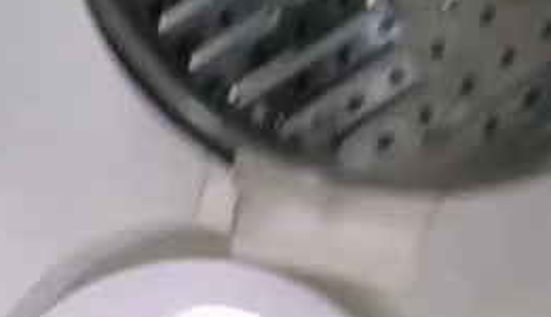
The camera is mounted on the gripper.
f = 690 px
Query: Find the depth of point (x=374, y=263). (Unit: mm) Roughly is fine. Tell me briefly.
Result: 295mm from the camera.
Query: Find the distance between point (x=442, y=134) and the camera. (Unit: mm) Roughly is fine. Answer in a sentence.
Result: It's about 348mm away.
Query: Give the 3D distance separating point (x=319, y=250) and point (x=172, y=28). (Unit: mm) Roughly is fine. Answer in a sentence.
Result: They're about 128mm apart.
Query: Point (x=374, y=263) to point (x=26, y=227), how far in mm? Roughly is fine. Tell me briefly.
Result: Roughly 264mm.
Query: How far back from the lens is point (x=319, y=250) in mm? Roughly is fine. Answer in a sentence.
Result: The camera is 292mm from point (x=319, y=250).
Query: What's the distance from my viewpoint to point (x=169, y=56) in mm? Roughly is fine. Answer in a sentence.
Result: That's 333mm.
Query: Could you figure out which of point (x=172, y=28) and point (x=26, y=227) is farther away? Tell me briefly.
Result: Point (x=26, y=227).
Query: From where this photo was taken, how far away is point (x=186, y=47) in mm? Roughly is fine. Tell me briefly.
Result: 335mm from the camera.
